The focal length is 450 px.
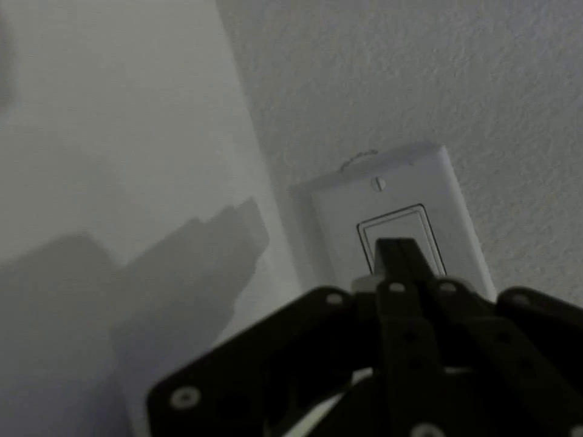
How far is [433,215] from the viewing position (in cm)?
20.8

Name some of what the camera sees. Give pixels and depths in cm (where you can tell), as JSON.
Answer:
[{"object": "white light switch", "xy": [399, 226], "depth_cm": 21.2}, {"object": "smooth wall", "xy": [122, 152]}]

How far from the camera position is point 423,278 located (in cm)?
13.3

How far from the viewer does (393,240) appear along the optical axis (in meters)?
0.16

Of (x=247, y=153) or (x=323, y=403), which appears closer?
(x=323, y=403)

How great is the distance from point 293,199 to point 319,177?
0.02 meters

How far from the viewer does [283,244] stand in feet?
0.76

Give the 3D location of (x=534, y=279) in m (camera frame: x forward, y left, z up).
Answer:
(0.198, -0.111, -0.028)

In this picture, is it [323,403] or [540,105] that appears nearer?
[323,403]

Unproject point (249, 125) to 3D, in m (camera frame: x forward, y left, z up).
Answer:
(0.232, 0.022, 0.048)

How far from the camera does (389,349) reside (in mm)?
92

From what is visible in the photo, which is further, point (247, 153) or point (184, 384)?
point (247, 153)

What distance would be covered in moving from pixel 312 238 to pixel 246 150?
55mm

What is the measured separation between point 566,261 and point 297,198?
0.13 metres

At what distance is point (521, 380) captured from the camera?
0.267 feet

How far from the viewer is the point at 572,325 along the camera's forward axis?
0.10 metres

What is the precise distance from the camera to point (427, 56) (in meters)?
0.21

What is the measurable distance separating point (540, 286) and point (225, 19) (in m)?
0.20
